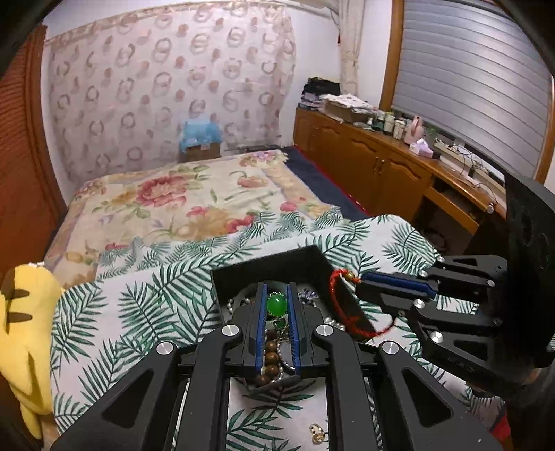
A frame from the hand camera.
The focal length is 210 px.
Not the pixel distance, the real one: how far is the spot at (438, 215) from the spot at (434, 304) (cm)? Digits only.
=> 162.5
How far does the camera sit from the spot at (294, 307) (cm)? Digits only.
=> 9.6
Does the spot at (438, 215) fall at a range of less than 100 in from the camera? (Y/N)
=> Y
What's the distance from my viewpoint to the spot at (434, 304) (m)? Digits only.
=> 0.106
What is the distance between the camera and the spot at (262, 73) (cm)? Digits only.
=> 152.6
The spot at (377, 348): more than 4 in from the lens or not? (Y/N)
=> N
